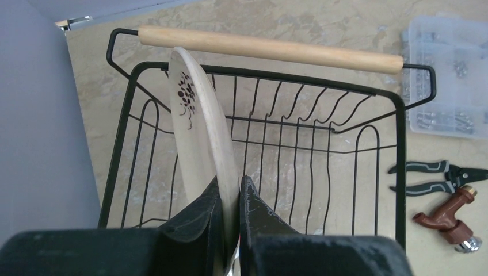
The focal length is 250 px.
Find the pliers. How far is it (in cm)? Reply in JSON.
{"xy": [460, 176], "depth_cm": 41.4}
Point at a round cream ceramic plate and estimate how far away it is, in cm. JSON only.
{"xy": [202, 136], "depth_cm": 17.7}
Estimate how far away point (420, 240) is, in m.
0.405
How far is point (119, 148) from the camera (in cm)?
25.9
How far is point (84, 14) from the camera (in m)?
0.440
